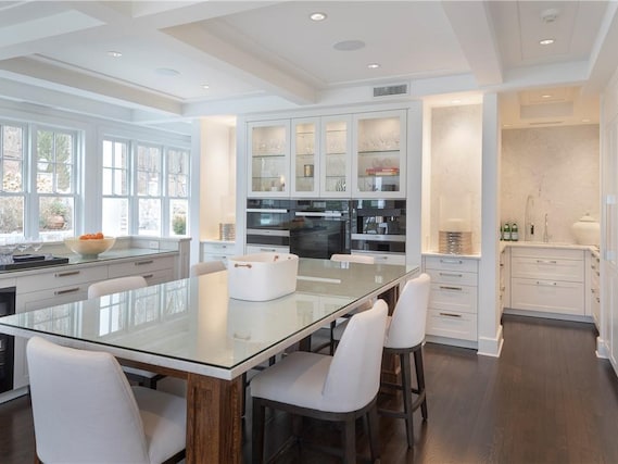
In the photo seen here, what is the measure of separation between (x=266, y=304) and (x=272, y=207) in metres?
3.16

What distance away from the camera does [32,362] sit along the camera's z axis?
4.64 ft

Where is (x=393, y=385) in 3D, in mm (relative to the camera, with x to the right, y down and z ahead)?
(548, 992, 2977)

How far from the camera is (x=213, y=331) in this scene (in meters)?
1.70

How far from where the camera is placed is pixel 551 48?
3589 mm

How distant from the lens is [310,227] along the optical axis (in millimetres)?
5100

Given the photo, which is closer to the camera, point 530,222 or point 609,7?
point 609,7

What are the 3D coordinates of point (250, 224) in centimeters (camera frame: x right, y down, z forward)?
(-70, -9, 540)

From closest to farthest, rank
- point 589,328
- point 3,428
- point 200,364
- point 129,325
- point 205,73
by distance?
1. point 200,364
2. point 129,325
3. point 3,428
4. point 205,73
5. point 589,328

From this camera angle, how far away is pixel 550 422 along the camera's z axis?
9.65 ft

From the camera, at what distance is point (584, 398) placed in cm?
333

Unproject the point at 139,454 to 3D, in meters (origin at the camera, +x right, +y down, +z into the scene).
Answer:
(-0.54, 0.71, 1.43)

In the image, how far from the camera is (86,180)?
5479 millimetres

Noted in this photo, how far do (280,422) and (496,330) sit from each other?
8.27 feet

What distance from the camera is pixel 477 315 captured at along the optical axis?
14.6ft

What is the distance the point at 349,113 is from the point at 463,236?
5.72 feet

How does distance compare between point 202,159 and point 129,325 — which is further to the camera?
point 202,159

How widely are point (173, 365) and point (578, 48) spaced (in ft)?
12.5

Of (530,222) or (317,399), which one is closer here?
(317,399)

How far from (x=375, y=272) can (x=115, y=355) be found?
80.7 inches

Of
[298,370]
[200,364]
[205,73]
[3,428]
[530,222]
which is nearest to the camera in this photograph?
[200,364]

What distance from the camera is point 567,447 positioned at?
2.64 metres

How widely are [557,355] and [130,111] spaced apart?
5615 mm
